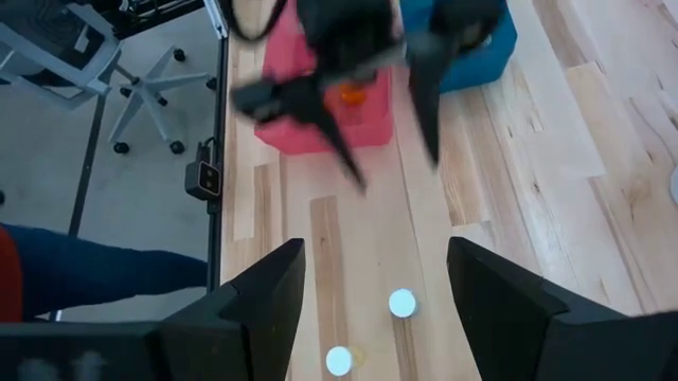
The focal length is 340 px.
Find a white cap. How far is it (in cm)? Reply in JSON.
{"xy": [400, 301], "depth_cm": 34.1}
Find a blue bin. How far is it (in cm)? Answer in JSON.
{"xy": [477, 69], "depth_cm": 43.0}
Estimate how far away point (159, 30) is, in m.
2.216
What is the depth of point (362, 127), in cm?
44.4
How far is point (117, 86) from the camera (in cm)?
210.8
